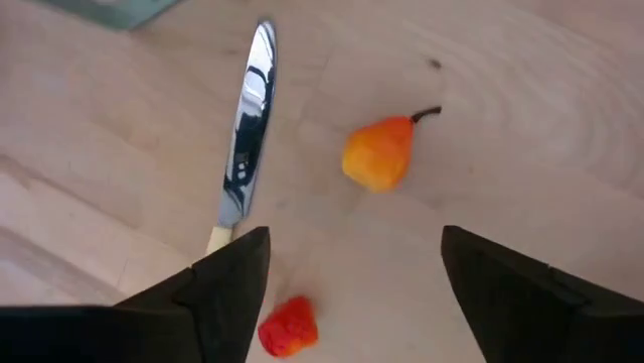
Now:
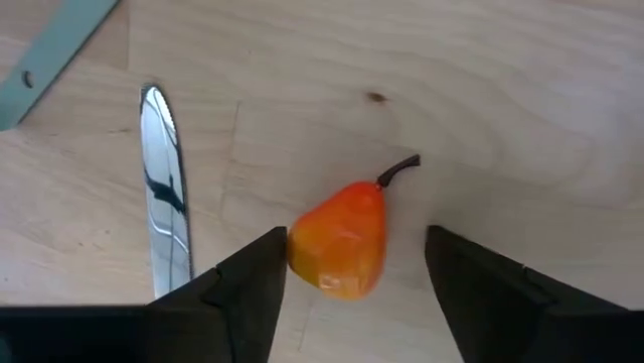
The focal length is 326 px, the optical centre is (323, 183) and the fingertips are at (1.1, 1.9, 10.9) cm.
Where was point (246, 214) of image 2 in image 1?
[316, 134]
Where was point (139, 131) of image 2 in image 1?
[244, 54]
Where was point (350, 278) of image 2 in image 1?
[383, 178]
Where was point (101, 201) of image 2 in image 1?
[188, 108]
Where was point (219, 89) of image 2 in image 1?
[321, 34]
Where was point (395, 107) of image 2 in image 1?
[447, 73]
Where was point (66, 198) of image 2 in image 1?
[155, 101]
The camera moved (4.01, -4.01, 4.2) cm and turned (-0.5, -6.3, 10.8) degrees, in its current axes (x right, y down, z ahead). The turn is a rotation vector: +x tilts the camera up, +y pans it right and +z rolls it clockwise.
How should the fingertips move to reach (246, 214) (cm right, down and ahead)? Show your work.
Match in image 1: (316, 134)
Lens distortion: small
Without the rotation = (316, 134) rotated by (0.5, 6.3, -10.8) degrees = (342, 130)
Parallax in x = 342 - 246 = 96 px
Pixels from centre = 342 - 323 = 19 px
Depth = (focal length · move right - pixels from centre · move ahead) / parallax = (326 · 4.01 - 19 · 4.2) / 96 = (1307.26 - 79.8) / 96 = 1227.46 / 96 = 12.8 cm
Right of the camera = (x - centre x) · depth / focal length = (246 - 323) · 12.8 / 326 = -3.0 cm
Down from the camera = (y - centre y) · depth / focal length = (214 - 183) · 12.8 / 326 = 1.2 cm
From the fingertips = (right, down, depth) - fingertips = (-3.0, 1.2, 12.8) - (1.1, 1.9, 10.9) = (-4.1, -0.7, 1.9) cm
Between the fingers? no
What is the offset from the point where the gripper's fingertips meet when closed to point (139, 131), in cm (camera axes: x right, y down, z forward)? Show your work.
Match in image 1: (244, 54)
Lens distortion: small
Without the rotation = (244, 54) rotated by (0.5, 6.3, -10.8) degrees = (258, 67)
Parallax in x = 258 - 139 = 119 px
Pixels from centre = 258 - 323 = -65 px
Depth = (focal length · move right - pixels from centre · move ahead) / parallax = (326 · 4.01 - (-65) · 4.2) / 119 = (1307.26 - (-273)) / 119 = 1580.26 / 119 = 13.3 cm
Right of the camera = (x - centre x) · depth / focal length = (139 - 323) · 13.3 / 326 = -7.5 cm
Down from the camera = (y - centre y) · depth / focal length = (131 - 183) · 13.3 / 326 = -2.1 cm
From the fingertips = (right, down, depth) - fingertips = (-7.5, -2.1, 13.3) - (1.1, 1.9, 10.9) = (-8.6, -4.0, 2.4) cm
Between the fingers? no
